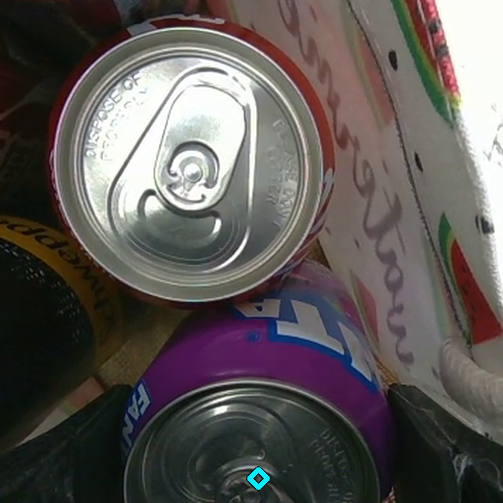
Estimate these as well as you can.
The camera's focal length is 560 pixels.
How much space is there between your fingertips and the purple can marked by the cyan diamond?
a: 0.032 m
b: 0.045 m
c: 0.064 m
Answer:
b
